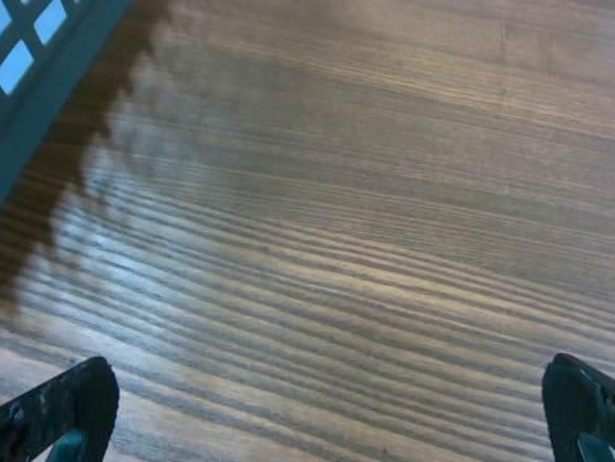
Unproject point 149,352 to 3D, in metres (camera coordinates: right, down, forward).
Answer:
(-0.073, 0.056, 0.196)

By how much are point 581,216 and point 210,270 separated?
21.5 centimetres

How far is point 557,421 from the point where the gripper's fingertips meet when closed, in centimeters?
4.9

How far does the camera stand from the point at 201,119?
261 mm

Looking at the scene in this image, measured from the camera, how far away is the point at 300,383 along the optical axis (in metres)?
0.191

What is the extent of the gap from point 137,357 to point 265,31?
23.4 cm

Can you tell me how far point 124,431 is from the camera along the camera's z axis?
18.0cm

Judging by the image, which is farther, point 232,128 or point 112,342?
point 232,128

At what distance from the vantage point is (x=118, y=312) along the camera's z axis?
204mm

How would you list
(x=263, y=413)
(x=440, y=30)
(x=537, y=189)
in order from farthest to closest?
(x=440, y=30), (x=537, y=189), (x=263, y=413)

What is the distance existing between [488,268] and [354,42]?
7.39 inches

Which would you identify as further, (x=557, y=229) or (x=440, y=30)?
(x=440, y=30)

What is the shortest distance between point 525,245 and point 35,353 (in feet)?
0.830

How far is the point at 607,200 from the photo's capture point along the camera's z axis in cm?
24.3

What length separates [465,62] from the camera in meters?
0.296

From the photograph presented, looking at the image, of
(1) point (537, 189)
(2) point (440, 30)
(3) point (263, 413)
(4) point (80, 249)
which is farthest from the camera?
(2) point (440, 30)

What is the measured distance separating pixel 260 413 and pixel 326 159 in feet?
0.469

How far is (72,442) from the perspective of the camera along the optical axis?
84 mm

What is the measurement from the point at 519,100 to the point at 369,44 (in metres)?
0.114

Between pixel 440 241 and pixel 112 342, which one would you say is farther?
pixel 440 241

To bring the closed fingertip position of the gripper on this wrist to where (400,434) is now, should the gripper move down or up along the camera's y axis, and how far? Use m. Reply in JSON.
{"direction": "down", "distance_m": 0.057}

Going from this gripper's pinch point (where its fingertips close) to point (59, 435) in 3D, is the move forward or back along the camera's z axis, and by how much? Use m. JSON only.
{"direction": "back", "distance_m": 0.017}

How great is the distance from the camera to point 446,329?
20.4 cm

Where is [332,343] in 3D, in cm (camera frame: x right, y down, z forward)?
(1.2, 5.4, 20.0)

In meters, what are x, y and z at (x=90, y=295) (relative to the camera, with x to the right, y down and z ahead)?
(-0.105, 0.031, 0.207)

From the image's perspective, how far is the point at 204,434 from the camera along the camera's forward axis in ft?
0.593

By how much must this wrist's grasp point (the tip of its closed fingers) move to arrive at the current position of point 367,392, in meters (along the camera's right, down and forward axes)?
(0.023, 0.040, 0.095)
